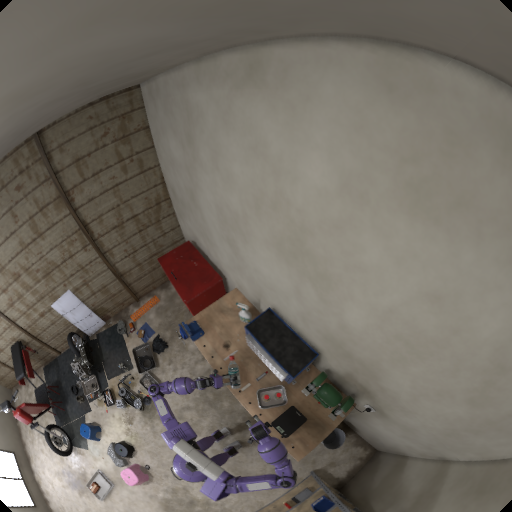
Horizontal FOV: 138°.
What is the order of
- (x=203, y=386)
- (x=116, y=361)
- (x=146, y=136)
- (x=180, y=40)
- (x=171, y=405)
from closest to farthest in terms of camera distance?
(x=180, y=40) < (x=203, y=386) < (x=146, y=136) < (x=171, y=405) < (x=116, y=361)

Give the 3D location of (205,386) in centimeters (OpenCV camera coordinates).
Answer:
(-32.2, 83.2, 115.7)

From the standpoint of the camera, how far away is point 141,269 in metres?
2.687

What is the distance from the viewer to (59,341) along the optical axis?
83.53 inches

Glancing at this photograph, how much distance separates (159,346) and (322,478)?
8.490 ft

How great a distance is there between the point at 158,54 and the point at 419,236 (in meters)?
0.896

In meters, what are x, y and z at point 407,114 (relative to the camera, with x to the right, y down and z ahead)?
(0.320, -0.299, 0.298)

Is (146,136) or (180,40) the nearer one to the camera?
(180,40)

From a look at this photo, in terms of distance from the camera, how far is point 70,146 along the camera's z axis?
125.6cm

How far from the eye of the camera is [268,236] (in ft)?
3.440

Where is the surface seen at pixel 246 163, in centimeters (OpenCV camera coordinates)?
(-4.1, -40.1, 86.3)

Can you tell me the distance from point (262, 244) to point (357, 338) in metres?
0.684

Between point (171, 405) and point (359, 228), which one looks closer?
point (359, 228)

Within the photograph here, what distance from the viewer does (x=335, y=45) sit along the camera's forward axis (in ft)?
0.987

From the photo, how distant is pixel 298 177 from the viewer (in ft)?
2.224

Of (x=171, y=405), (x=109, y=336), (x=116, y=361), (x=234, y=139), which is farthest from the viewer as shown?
(x=109, y=336)

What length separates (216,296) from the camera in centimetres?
220.2

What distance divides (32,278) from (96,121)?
1.919 meters

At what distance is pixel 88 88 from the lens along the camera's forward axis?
1.575 feet

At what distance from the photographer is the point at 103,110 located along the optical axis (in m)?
1.285

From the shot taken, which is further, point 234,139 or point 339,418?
point 339,418

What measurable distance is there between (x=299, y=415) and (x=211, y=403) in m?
1.247

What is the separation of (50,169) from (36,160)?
0.634 feet
